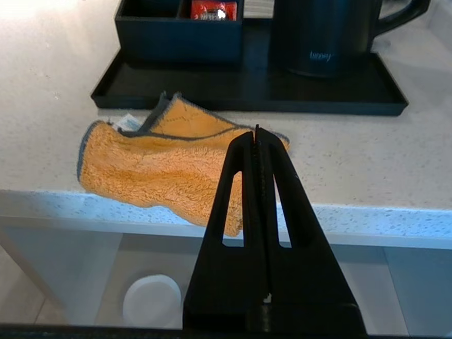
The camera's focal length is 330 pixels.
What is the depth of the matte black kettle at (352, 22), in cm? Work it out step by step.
Physical span ~ 17.0 cm
Edge pixels: (272, 22), (407, 22)
Apparent span = 407 - 272 = 135 px
Depth = focal length * physical span / apparent span = 330 * 17.0 / 135 = 41.6 cm
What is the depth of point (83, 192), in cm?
29.5
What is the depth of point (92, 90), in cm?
41.4
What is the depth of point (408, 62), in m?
0.470
